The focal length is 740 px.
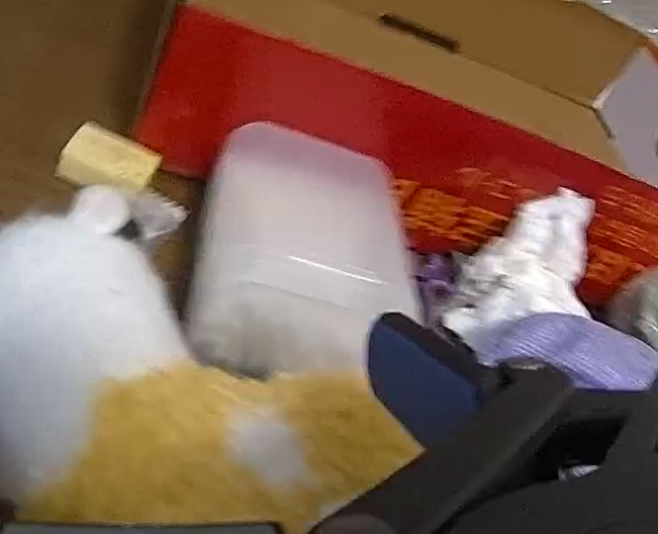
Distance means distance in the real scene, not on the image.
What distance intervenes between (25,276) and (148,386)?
43 millimetres

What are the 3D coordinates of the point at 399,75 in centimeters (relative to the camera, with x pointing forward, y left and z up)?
(42.7, -4.4, 11.0)

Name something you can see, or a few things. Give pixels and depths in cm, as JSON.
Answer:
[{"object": "red cardboard box", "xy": [345, 111], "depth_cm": 25.3}]

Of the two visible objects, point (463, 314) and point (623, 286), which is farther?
point (623, 286)

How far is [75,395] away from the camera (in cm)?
14.1

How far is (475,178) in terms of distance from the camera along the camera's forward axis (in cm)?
27.8

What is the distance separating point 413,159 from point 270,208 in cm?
7.1

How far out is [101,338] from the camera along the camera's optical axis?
0.15 meters

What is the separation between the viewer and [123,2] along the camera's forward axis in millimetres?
354

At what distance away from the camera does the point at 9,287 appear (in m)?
0.16

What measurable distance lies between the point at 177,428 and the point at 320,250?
90mm

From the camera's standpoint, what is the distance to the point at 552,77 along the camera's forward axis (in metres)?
0.51

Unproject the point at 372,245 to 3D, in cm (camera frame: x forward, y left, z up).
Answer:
(23.1, -1.4, 0.6)

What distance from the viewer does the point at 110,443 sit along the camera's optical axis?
0.13 metres

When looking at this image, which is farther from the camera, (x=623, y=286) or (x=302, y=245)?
(x=623, y=286)

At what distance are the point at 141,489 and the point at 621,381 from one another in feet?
0.52

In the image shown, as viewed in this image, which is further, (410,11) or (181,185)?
(410,11)

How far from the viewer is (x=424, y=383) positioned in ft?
0.43
